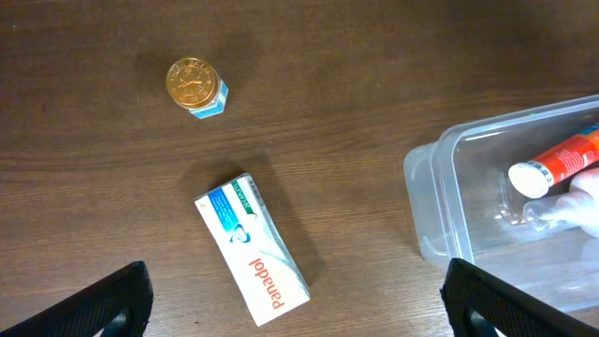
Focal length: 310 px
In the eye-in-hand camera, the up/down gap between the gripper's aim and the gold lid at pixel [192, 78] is 0.032 m up.
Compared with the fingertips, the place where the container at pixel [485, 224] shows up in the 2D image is higher.
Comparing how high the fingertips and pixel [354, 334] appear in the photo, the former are higher.
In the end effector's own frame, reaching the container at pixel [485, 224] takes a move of 0.180 m right, 0.104 m down and 0.169 m forward.
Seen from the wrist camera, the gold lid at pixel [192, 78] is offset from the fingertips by 0.084 m left.
